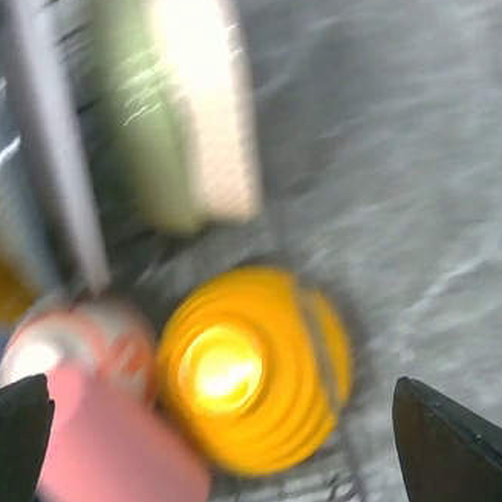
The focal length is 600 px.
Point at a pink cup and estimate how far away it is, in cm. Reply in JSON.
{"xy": [121, 475], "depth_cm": 30.8}
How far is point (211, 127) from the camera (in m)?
0.29
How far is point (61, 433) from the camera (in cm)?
29.0
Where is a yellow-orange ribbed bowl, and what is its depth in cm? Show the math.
Position in the image: (244, 386)
Edge pixels: (210, 282), (271, 473)
Apparent size = √((271 − 210)² + (473 − 282)²) = 201 px
Physical size ≈ 11.9 cm
Depth = focal length × physical size ÷ apparent size = 600 × 11.9 ÷ 201 = 35.5 cm
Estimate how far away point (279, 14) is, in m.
0.41
